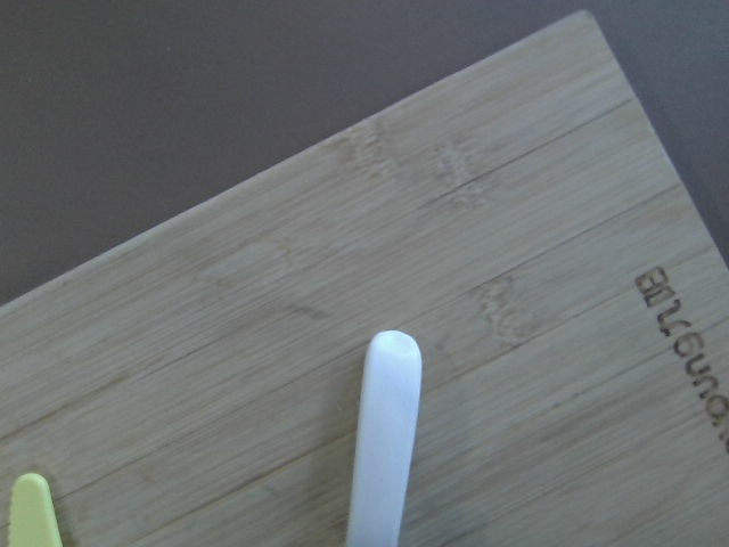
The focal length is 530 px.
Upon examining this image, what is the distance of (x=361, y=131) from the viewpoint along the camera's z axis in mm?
177

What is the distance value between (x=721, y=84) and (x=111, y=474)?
9.95 inches

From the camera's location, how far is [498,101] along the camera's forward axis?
0.18 metres

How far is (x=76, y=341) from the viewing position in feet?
0.57

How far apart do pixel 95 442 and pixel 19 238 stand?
3.01 inches

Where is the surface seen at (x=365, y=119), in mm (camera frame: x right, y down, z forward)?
(0, -56, 190)

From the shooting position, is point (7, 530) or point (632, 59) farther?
point (632, 59)

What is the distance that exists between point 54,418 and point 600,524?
18.3 centimetres

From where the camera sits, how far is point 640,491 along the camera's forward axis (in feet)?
0.57

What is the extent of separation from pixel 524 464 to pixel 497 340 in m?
0.04

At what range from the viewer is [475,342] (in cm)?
17.5

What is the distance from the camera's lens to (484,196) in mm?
176

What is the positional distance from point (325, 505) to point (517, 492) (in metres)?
0.06

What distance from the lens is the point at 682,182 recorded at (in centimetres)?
17.6

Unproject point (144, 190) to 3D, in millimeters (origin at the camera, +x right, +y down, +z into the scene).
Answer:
(-78, -30, 188)

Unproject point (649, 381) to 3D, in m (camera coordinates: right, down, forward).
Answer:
(0.094, 0.035, 0.175)

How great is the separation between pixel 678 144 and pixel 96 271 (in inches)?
8.20

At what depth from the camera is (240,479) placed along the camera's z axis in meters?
0.17

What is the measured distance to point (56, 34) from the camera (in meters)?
0.19
